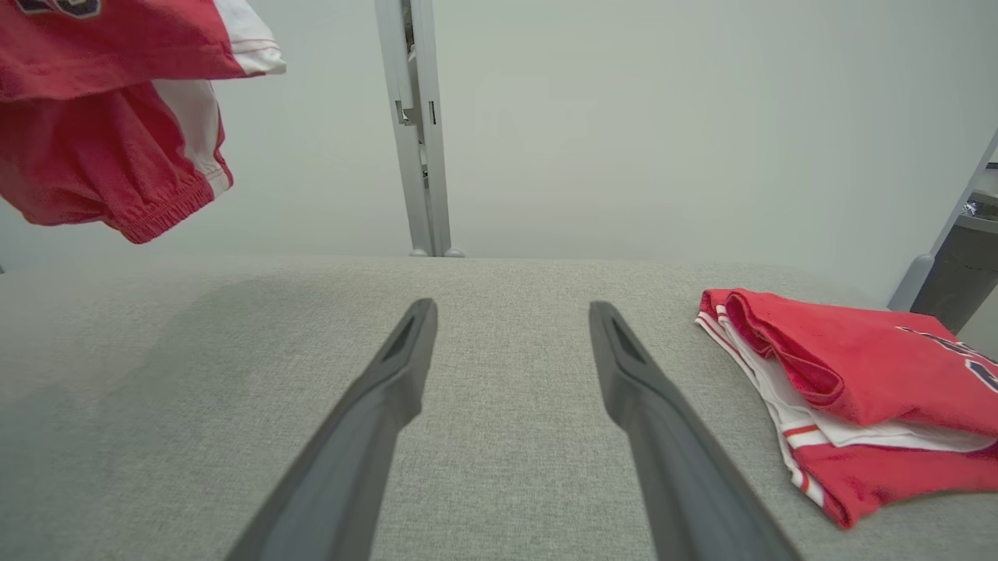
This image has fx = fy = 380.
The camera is 0.192 meters above the tabletop.
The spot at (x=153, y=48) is 0.201 meters above the tabletop.
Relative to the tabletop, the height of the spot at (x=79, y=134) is 0.164 meters.
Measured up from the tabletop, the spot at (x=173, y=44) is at 0.202 meters.
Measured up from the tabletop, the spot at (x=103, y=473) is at 0.000 meters.
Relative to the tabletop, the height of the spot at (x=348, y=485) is 0.134 meters.
